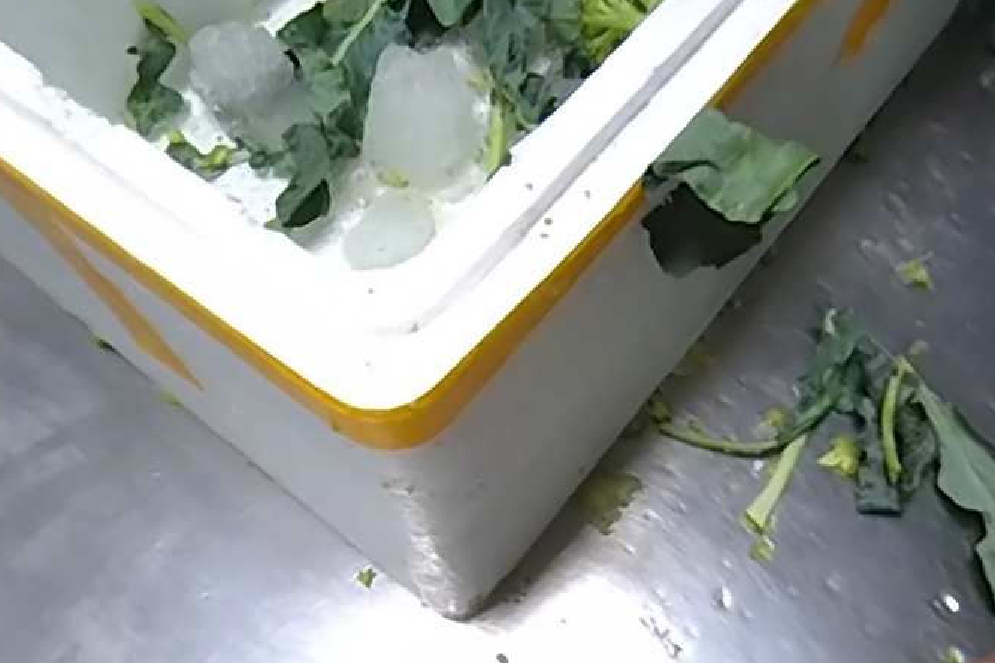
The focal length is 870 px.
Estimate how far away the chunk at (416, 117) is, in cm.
57.4
